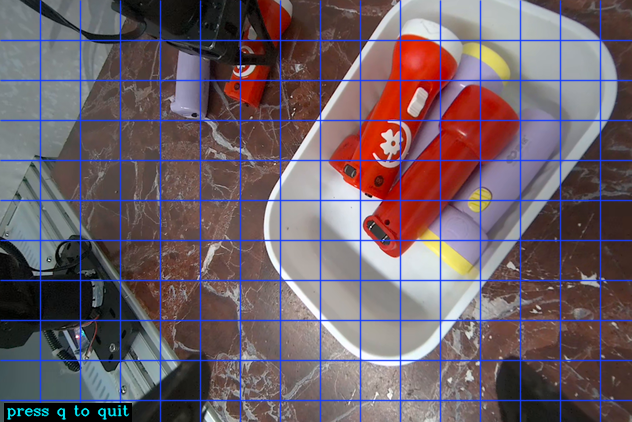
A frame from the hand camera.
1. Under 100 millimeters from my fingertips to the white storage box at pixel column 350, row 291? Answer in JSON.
{"estimate": false}
